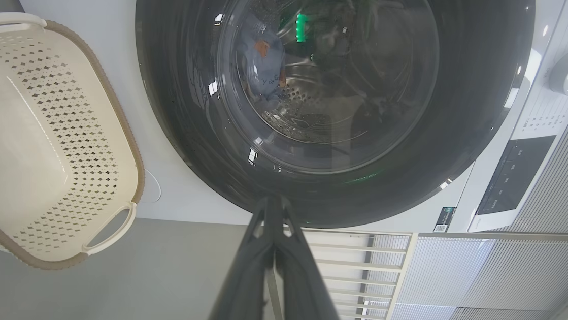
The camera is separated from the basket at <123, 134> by 16 inches.
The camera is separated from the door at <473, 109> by 11 inches.
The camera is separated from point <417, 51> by 12 inches.
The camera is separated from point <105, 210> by 15 inches.
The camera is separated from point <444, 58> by 11 inches.
